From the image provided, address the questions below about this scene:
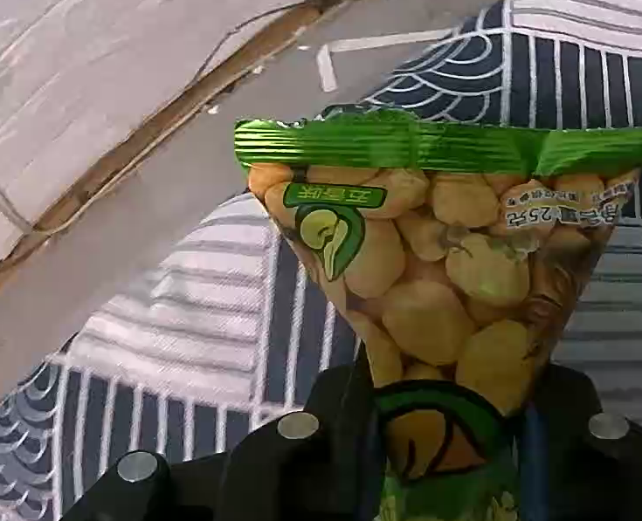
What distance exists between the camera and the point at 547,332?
0.086 m

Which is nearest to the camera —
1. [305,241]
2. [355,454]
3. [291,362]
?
[355,454]

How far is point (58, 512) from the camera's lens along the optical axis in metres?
0.172

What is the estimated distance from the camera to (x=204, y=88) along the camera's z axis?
721 mm

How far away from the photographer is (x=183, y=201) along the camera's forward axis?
27.29 inches

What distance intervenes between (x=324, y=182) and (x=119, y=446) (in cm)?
13.1

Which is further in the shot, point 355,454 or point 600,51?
point 600,51

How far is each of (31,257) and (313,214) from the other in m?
0.784

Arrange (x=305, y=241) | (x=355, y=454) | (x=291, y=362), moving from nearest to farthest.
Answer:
(x=355, y=454) → (x=305, y=241) → (x=291, y=362)

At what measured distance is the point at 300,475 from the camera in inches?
3.07

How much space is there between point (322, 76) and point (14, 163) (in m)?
0.444

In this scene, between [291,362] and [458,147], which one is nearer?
[458,147]

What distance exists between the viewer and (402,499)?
0.309ft

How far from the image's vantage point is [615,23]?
179 millimetres

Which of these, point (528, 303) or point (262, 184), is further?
point (262, 184)

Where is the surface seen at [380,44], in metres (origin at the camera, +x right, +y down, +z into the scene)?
(0.073, -0.290, 0.681)

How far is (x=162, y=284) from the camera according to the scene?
0.184 meters

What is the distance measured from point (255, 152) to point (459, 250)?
0.152ft

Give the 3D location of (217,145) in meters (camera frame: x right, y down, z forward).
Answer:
(-0.144, -0.150, 0.706)

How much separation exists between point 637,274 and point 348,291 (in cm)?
11.9

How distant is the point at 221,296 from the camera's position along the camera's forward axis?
0.593 ft

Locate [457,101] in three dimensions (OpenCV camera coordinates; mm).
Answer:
(47, -56, 178)

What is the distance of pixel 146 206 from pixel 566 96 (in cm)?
62.8
